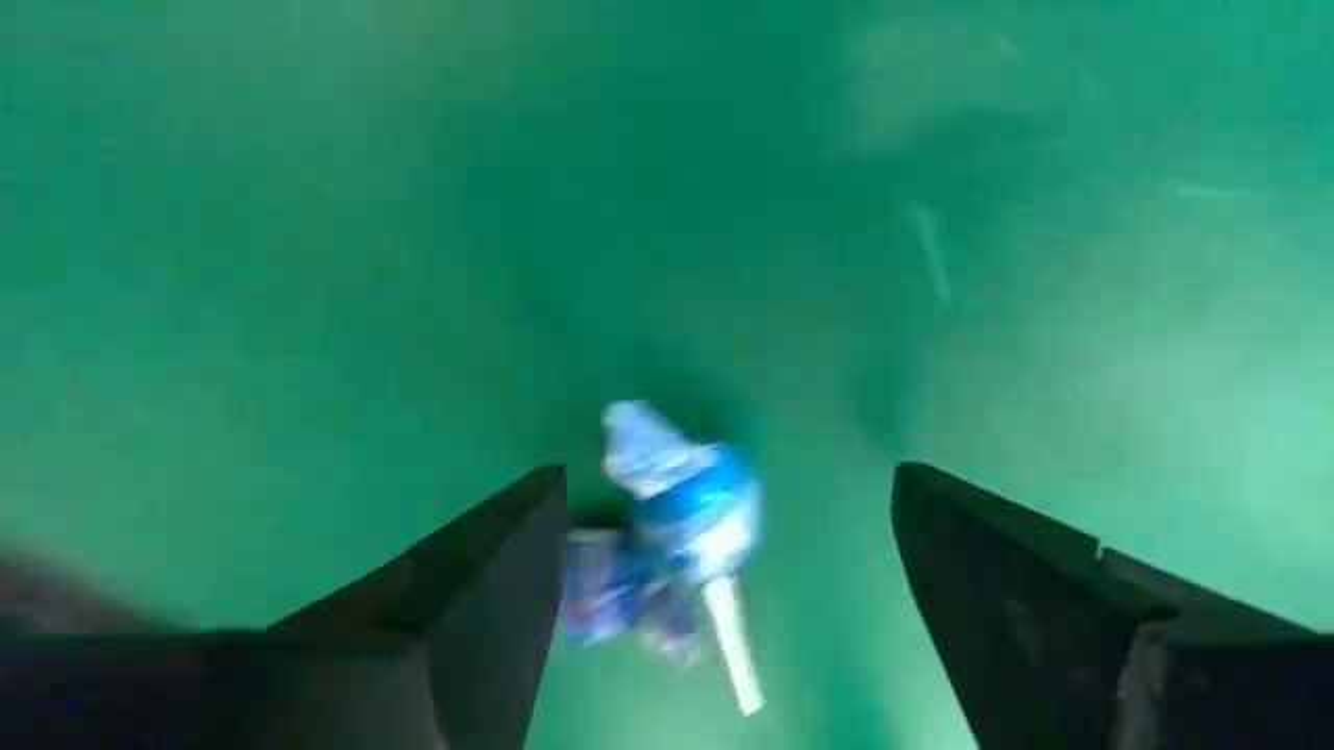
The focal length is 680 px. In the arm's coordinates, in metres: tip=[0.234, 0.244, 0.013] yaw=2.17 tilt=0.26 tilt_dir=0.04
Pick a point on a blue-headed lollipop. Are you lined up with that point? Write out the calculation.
Blue-headed lollipop: at (678, 530)
Going straight down, the gripper lands at: (748, 441)
Gap right in the picture ~ -0.010 m
Gap up in the picture ~ -0.010 m
Picture right, in the arm's axes = (cos(yaw), sin(yaw)) = (cos(2.17), sin(2.17)) = (-0.564, 0.826)
Picture up, in the arm's axes = (-sin(yaw), cos(yaw)) = (-0.826, -0.564)
Move = gap right * picture right + gap up * picture up = -0.010 * (-0.564, 0.826) + (-0.010) * (-0.826, -0.564) = (0.014, -0.003) m
Goal = tip + move = (0.234, 0.244) + (0.014, -0.003) = (0.248, 0.241) m
Distance to move = sqrt(0.014**2 + (-0.003)**2) = 0.014 m
Lined up (within 0.02 m)? 0.014 < 0.02, so yes
